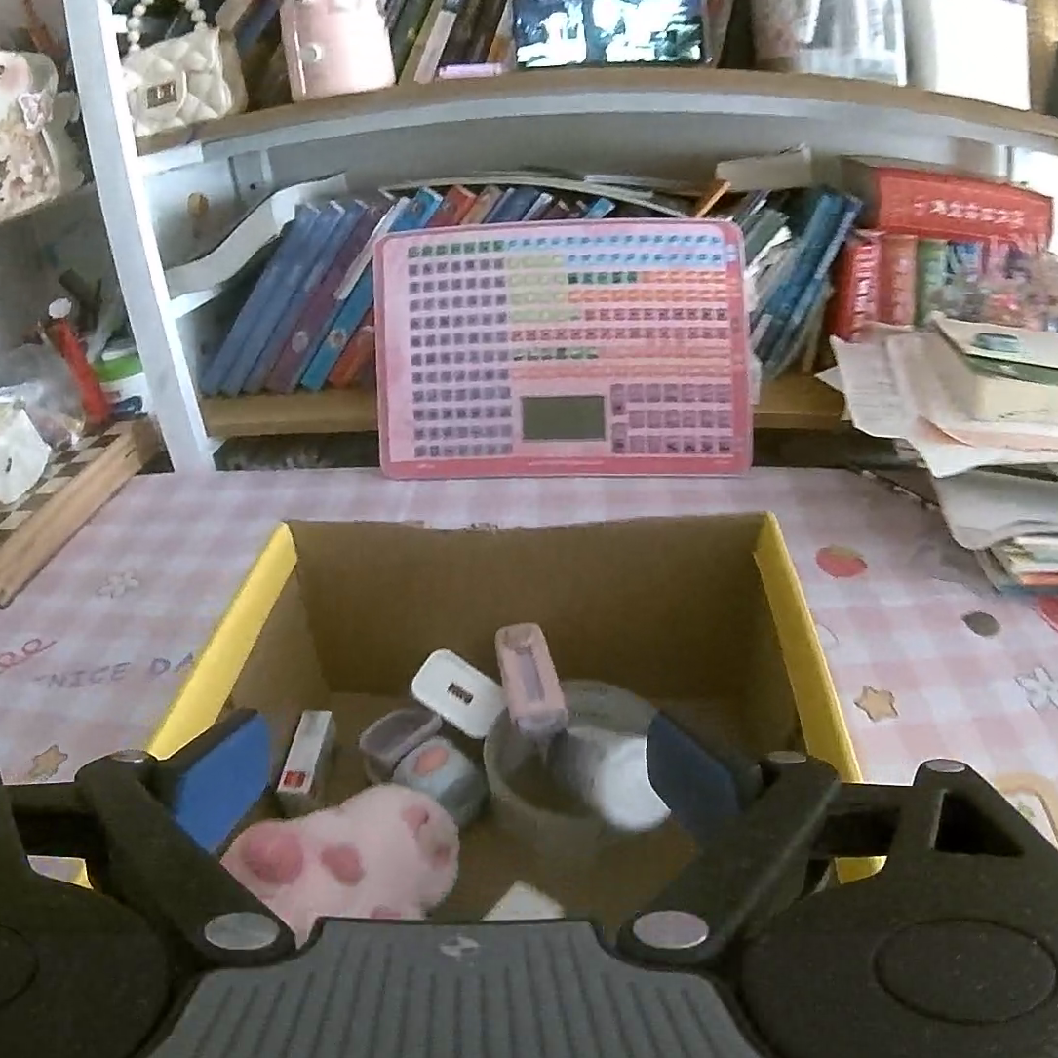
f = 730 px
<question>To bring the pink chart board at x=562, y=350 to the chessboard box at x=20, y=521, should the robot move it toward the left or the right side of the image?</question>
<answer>left</answer>
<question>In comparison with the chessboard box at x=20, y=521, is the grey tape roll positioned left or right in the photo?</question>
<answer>right</answer>
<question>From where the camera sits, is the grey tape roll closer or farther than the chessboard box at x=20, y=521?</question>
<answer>closer</answer>
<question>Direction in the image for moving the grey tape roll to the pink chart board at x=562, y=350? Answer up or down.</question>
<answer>up</answer>
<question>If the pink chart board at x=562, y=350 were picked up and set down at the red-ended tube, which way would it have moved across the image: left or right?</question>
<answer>left</answer>
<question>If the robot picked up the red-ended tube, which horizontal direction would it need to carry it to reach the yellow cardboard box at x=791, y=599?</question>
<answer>right</answer>
